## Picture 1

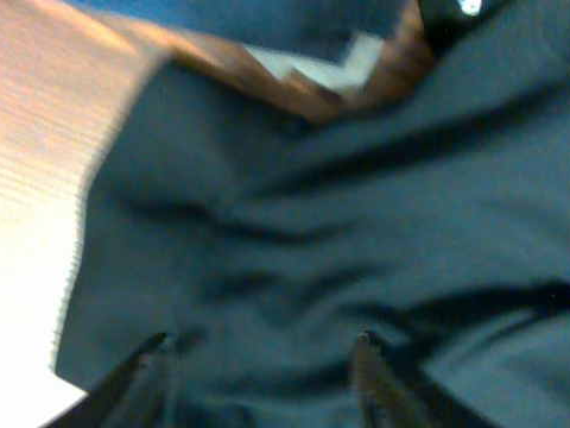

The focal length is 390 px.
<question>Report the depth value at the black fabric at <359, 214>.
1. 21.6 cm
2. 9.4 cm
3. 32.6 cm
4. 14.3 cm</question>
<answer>1</answer>
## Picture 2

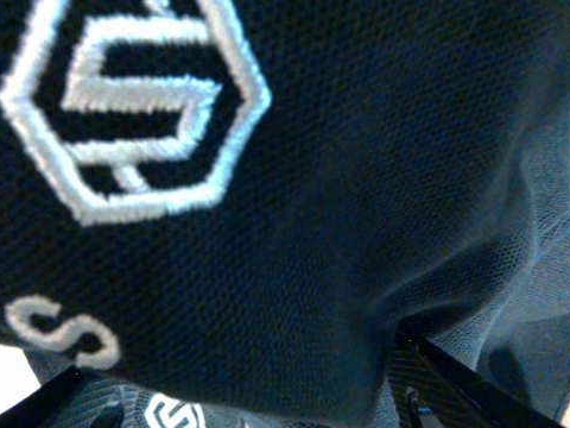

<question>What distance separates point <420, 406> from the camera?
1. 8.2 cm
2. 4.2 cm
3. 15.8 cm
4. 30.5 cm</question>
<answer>1</answer>
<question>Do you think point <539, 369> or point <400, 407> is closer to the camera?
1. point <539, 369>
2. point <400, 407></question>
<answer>2</answer>
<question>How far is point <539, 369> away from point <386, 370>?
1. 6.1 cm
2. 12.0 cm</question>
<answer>2</answer>
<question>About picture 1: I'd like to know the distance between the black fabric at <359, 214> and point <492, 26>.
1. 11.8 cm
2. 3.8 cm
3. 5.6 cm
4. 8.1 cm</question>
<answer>1</answer>
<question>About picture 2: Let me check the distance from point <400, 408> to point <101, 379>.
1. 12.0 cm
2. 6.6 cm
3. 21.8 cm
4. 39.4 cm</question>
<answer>2</answer>
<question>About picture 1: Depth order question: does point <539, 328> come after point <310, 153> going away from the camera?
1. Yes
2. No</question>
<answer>1</answer>
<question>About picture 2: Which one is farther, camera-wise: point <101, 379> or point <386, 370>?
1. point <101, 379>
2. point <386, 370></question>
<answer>2</answer>
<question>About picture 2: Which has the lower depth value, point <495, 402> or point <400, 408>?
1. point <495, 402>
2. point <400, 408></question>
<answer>1</answer>
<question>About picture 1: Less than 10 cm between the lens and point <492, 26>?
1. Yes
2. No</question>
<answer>2</answer>
